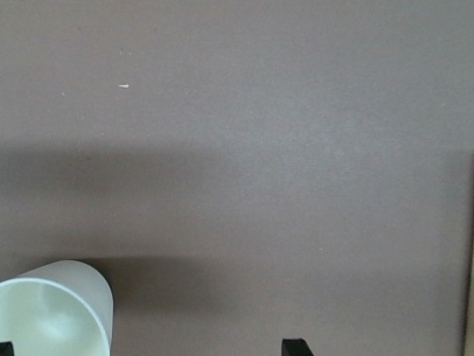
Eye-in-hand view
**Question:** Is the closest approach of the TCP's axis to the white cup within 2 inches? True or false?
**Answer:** false

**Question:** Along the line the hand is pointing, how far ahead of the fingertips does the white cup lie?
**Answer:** 4.9 inches

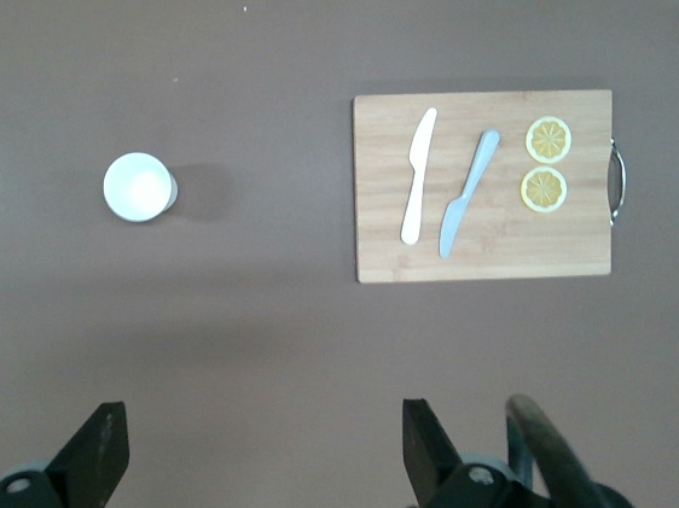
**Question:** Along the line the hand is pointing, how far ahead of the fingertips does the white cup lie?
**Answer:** 14.8 inches

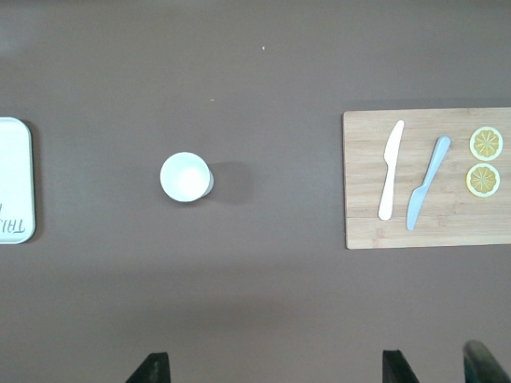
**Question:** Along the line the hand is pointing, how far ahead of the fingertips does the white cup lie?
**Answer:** 16.0 inches

